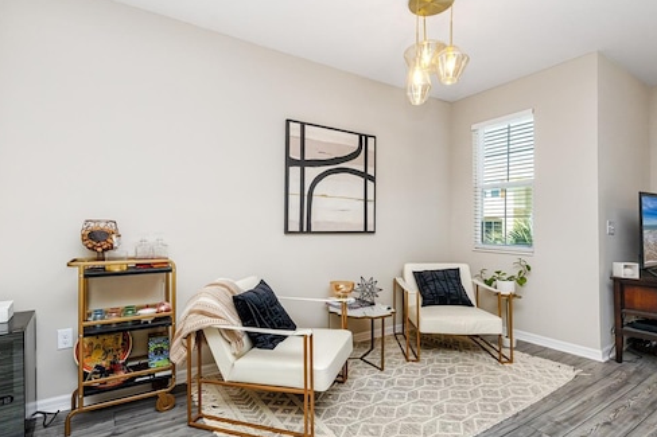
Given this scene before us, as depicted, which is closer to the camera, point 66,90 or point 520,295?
point 66,90

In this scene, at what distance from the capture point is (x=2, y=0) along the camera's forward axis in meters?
2.13

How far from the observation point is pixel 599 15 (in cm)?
264

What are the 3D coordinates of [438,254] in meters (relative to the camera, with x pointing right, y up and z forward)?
(1.32, -0.45, 4.22)

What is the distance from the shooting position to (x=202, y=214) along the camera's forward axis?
269 cm

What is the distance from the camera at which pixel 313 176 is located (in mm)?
3253

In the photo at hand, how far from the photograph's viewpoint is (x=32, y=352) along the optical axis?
2076 millimetres

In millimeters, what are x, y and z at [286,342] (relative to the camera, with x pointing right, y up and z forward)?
(-283, -834, 2307)

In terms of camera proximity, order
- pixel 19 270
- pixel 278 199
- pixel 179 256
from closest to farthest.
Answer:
pixel 19 270, pixel 179 256, pixel 278 199

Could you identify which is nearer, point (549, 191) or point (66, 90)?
point (66, 90)

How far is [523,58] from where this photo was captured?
3296mm

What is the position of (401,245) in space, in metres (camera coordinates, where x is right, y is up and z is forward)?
(0.81, -0.31, 3.90)

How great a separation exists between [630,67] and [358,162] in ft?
8.97

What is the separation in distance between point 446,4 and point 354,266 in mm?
2267

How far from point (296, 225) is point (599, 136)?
2765mm

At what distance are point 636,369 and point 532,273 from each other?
1.08 m

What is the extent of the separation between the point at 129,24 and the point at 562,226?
3.94 meters

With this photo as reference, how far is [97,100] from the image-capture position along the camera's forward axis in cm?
236

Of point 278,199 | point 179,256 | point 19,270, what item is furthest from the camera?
point 278,199

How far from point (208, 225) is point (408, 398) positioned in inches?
76.0

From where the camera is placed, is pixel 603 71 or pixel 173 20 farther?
pixel 603 71

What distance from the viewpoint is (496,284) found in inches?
130

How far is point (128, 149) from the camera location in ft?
7.99
